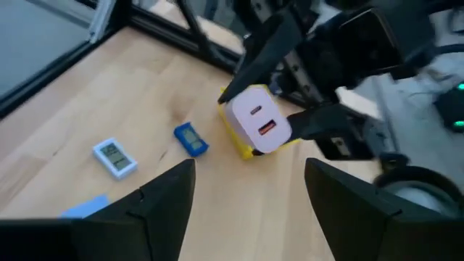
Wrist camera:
TCP to the white charger block near (258, 122), side/vertical/depth components? No need to be exact.

1 centimeter to the right, then 0 centimeters up, then 6 centimeters forward

